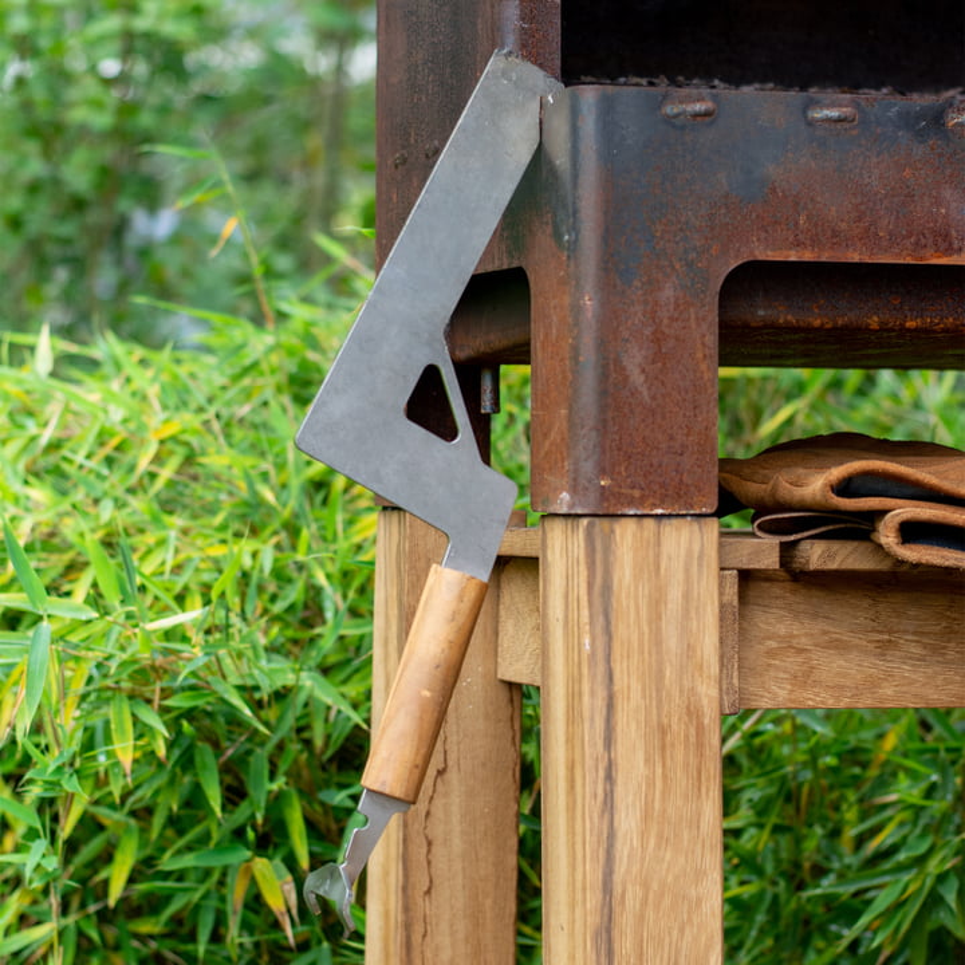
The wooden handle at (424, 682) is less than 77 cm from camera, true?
No.
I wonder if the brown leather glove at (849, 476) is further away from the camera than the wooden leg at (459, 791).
No.
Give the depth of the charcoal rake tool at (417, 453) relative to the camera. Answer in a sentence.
From the viewpoint of this photo, the charcoal rake tool at (417, 453) is 111.3 cm away.
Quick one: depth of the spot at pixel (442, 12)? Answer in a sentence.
The spot at pixel (442, 12) has a depth from the camera of 131.3 cm.
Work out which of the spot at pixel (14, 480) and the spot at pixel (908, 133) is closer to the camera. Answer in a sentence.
The spot at pixel (14, 480) and the spot at pixel (908, 133) differ in depth, and the closer of them is the spot at pixel (908, 133).
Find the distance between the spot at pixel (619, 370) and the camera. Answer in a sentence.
The spot at pixel (619, 370) lies at roughly 112.7 cm from the camera.
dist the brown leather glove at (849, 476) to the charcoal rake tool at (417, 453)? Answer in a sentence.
The brown leather glove at (849, 476) and the charcoal rake tool at (417, 453) sit about 23.7 cm from each other.
